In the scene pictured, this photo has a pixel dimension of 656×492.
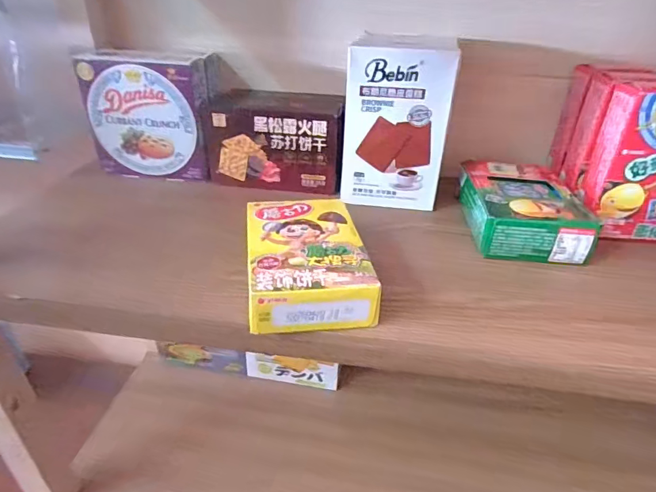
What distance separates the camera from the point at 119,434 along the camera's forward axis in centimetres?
62.9

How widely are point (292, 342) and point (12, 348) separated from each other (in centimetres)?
28.7

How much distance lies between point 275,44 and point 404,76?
163 millimetres

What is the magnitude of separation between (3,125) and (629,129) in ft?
2.09

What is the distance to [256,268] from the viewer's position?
0.29 metres

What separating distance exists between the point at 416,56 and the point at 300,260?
8.51 inches

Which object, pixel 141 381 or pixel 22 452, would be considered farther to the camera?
pixel 141 381

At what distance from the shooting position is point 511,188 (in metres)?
0.41

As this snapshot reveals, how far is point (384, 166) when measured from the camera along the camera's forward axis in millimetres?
431

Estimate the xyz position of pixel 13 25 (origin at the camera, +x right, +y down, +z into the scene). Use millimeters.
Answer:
(-296, -208, 405)

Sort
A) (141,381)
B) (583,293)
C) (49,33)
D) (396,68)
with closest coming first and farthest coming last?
(583,293), (396,68), (49,33), (141,381)

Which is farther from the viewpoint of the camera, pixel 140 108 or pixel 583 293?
pixel 140 108

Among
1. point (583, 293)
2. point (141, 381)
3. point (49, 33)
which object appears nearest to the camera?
point (583, 293)

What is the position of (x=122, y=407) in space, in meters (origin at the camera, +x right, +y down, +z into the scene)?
(-0.308, 0.242, 0.643)

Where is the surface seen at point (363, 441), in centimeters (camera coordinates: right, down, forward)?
(5.9, 32.2, 70.8)

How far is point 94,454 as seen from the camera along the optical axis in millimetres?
589

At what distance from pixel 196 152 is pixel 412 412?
1.721 feet

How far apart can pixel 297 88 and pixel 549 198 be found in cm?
29.0

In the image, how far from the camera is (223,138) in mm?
456

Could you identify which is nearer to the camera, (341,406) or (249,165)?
(249,165)

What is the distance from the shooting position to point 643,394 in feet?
0.92

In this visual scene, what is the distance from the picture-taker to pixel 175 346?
68.3 cm

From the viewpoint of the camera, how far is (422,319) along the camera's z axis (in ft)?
1.02
